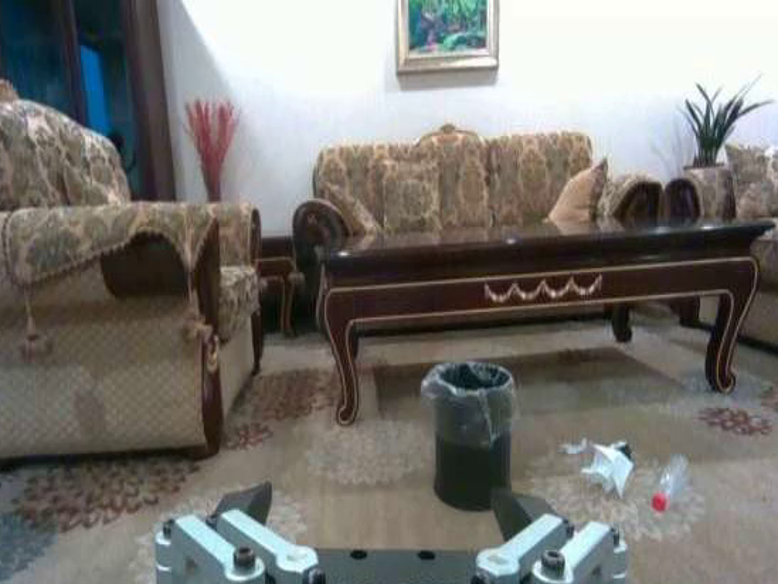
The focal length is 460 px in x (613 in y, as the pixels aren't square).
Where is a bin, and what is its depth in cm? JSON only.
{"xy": [469, 433], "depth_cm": 119.8}
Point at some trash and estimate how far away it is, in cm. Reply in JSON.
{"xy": [624, 469], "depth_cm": 125.2}
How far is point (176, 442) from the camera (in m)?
1.551
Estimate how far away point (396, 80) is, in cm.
347.3
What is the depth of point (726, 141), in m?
3.530
